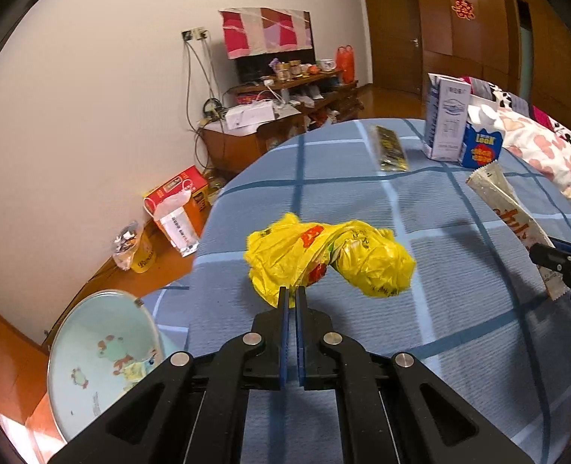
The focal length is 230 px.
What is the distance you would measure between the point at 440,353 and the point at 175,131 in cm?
149.5

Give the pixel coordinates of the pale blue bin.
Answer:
(100, 362)

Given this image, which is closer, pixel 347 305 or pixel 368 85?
pixel 347 305

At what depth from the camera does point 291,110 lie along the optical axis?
1182 mm

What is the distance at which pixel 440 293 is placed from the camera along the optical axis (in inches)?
5.98

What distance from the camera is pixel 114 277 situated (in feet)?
3.46

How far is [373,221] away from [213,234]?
0.537 feet

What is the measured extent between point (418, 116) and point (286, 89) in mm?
1874

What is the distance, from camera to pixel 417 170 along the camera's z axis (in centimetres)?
26.9

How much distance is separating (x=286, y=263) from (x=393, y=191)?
0.18 metres

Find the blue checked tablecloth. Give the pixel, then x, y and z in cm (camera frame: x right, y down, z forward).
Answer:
(460, 313), at (13.7, 6.4, 13.6)

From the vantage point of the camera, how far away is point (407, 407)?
0.135ft

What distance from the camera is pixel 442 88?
207mm

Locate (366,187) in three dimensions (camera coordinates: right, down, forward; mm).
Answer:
(94, -53, 257)

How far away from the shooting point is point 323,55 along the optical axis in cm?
204.2

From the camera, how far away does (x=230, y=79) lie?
4.348ft

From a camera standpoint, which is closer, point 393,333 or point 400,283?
point 400,283

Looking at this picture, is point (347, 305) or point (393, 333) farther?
point (347, 305)

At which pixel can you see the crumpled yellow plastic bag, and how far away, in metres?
(328, 259), 0.114 metres

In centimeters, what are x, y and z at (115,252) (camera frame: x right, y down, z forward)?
(-87.7, 9.9, 95.7)
